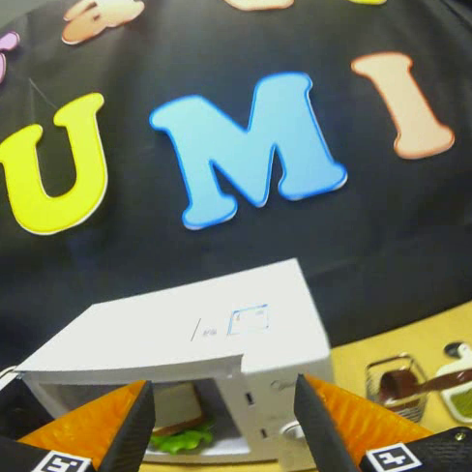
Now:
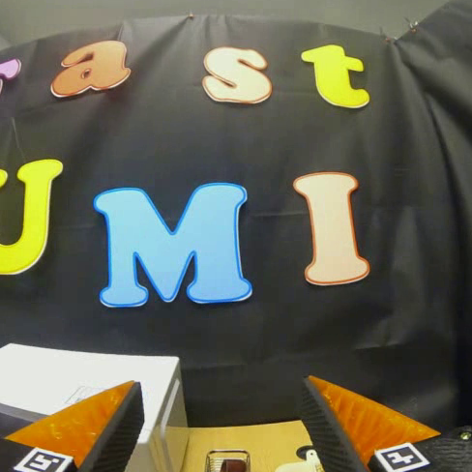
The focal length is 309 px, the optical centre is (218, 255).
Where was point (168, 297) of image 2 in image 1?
[260, 200]
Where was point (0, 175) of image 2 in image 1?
[34, 130]
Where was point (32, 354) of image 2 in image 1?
[120, 307]
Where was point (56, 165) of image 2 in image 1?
[96, 98]
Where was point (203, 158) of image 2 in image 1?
[252, 57]
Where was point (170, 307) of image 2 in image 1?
[263, 212]
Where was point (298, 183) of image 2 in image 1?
[356, 65]
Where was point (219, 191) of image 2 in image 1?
[282, 81]
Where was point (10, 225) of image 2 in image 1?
[60, 174]
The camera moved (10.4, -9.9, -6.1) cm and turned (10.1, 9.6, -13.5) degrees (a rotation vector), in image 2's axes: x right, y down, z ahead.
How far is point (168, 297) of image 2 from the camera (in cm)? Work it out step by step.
Match in image 1: (260, 200)
Lens distortion: too large to triangulate
Depth ≈ 62.8 cm
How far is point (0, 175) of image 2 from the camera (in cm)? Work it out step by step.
Match in image 1: (34, 130)
Lens distortion: too large to triangulate
Depth ≈ 60.1 cm
